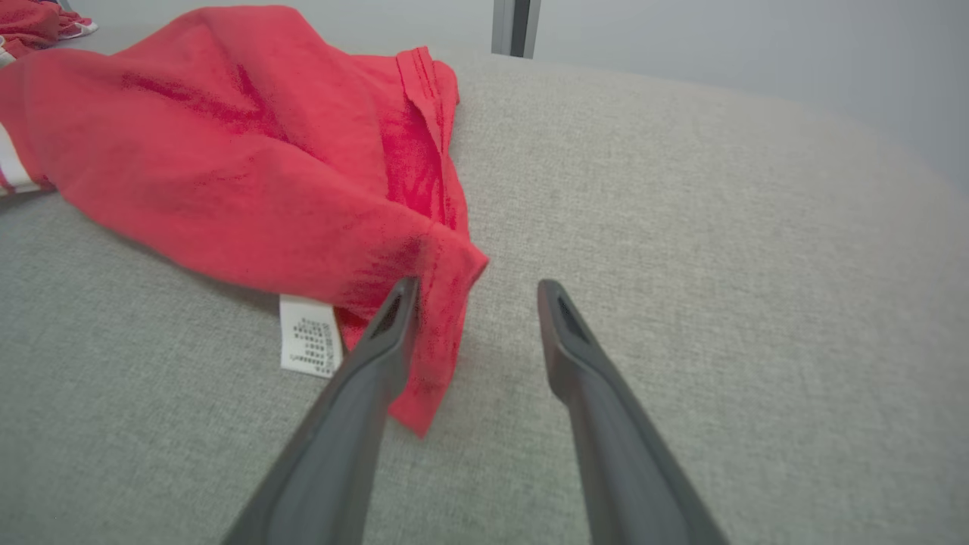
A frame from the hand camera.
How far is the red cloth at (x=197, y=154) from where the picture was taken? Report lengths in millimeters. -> 173 millimeters
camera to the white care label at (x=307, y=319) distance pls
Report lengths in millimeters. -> 139 millimeters
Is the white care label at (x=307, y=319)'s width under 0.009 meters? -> no
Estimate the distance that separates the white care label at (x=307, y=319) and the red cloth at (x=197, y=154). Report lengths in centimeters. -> 10.9 centimeters
